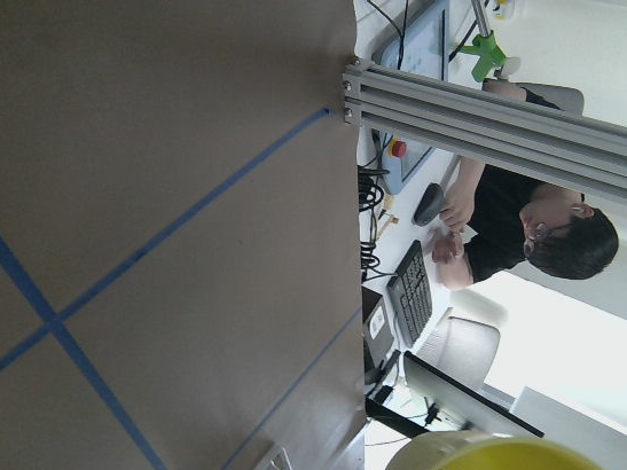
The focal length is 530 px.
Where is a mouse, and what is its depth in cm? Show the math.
Pixel: (432, 200)
Edge pixels: (420, 224), (440, 185)
Apparent size = √((440 - 420)² + (224 - 185)²) = 44 px
Real size ≈ 10.0 cm
Depth = focal length · real size / apparent size = 530 · 10.0 / 44 = 120.5 cm
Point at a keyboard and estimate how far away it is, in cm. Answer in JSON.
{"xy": [409, 292], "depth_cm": 137.7}
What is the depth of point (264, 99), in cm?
48.7
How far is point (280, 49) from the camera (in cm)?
48.0
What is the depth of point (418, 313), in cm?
152.1
